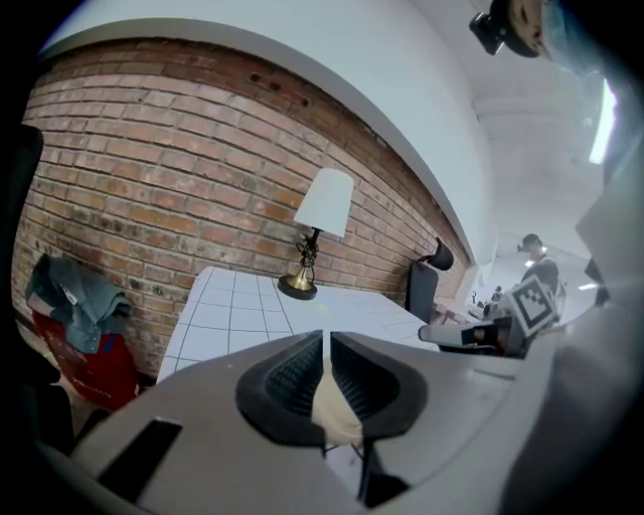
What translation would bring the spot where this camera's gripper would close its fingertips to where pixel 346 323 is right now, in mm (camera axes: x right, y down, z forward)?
(55, 129, 285)

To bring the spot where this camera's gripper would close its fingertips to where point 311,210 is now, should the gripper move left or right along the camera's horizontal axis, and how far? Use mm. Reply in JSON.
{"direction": "left", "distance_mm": 40}

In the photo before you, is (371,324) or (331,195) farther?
(371,324)

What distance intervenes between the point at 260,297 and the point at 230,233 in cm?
22.7

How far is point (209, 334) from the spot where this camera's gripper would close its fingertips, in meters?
0.219

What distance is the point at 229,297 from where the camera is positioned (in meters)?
0.311

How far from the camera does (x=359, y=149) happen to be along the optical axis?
0.543 meters

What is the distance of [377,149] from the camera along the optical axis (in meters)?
0.580

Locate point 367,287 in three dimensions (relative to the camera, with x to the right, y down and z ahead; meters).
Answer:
(0.241, 0.165, 0.805)

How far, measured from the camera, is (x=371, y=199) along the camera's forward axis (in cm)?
64.5

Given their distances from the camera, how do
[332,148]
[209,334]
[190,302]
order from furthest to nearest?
[332,148] > [190,302] > [209,334]

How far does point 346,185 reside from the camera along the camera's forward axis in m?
0.401

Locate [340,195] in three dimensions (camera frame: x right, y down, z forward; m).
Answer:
(0.046, -0.170, 0.400)

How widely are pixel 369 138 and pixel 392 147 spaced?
0.111m

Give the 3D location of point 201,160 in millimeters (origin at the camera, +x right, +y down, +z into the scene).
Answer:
(-352, -280, 324)

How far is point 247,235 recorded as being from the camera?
45.5cm

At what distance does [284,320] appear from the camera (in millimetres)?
313

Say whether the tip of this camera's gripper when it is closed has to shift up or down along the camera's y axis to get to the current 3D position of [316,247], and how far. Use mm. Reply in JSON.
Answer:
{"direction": "up", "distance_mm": 82}

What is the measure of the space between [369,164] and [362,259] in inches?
17.13

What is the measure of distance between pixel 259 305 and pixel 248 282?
0.385 ft

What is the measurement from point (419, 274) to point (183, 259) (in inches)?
43.56

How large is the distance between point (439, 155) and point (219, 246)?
1072 millimetres

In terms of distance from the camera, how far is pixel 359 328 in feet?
1.276

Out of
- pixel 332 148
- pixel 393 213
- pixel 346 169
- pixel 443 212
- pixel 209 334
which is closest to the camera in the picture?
pixel 209 334

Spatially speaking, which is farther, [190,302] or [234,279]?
[234,279]

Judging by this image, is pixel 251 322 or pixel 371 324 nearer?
pixel 251 322

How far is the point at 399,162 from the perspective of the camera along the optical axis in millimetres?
661
